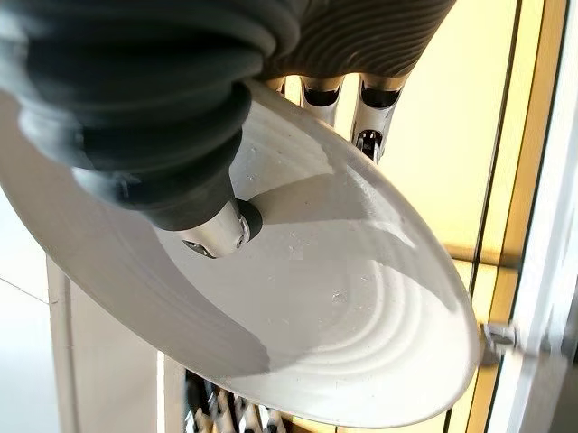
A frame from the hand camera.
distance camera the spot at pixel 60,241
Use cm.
15.3 cm
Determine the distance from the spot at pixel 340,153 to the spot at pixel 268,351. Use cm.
15.1 cm
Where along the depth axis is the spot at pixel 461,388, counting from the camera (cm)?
10.7 cm
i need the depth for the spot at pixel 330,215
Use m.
0.100 m
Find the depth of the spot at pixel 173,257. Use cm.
17.0 cm
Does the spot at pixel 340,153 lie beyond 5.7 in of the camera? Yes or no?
No
